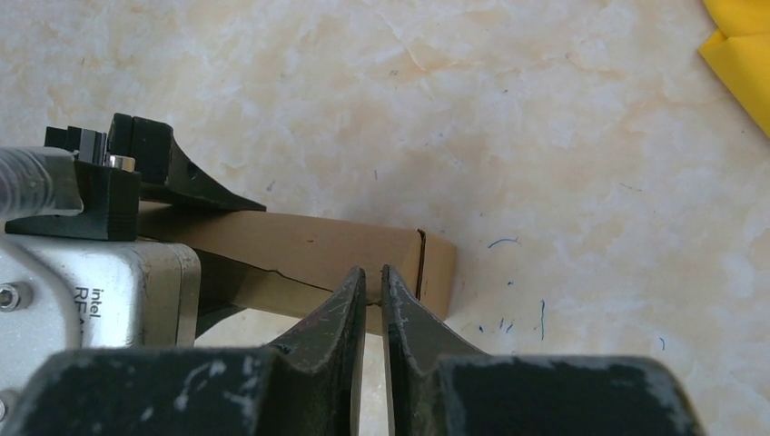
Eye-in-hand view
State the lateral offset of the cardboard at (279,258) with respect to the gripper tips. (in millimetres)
Left by 42 mm.

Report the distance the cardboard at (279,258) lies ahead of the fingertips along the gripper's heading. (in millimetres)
17 mm.

